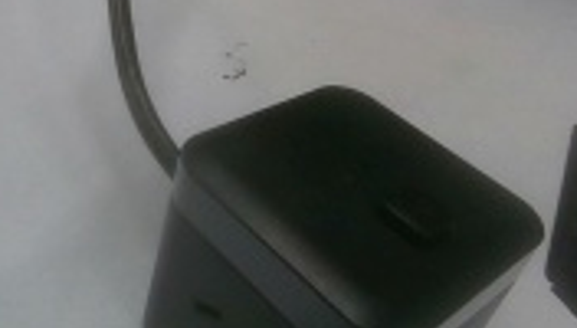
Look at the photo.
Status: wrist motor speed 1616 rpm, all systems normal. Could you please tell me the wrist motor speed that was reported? The reported wrist motor speed is 1616 rpm.
Is the cube located at (345,287) more remote from the camera than pixel (457,168)? nope
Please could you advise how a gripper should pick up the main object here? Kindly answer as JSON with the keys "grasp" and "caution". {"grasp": "Hold it gently by two opposite sides, if the gripper opens wide enough", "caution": "Avoid pressing the raised piece on top, and do not pull or snag the cable at the left"}
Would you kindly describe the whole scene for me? A dark, boxy object with rounded corners stands on a pale surface, with a small raised piece on its top and a lighter grey band around its side. A cable runs up along the left, and part of another dark object shows at the right edge. There are a few small dark marks on the pale surface, and the picture is rather dim and blurry.
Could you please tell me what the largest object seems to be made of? Probably plastic.
Please tell me the depth of pixel (80,326) as seen from the camera. Use m. No need to be exact. 0.17 m
How far is pixel (132,129) from me, looking through this camera (m)? No need to be exact. 0.23 m
Could you tell me how far apart the cube located at (345,287) and pixel (132,129) really are (m)? No need to be exact. 0.13 m
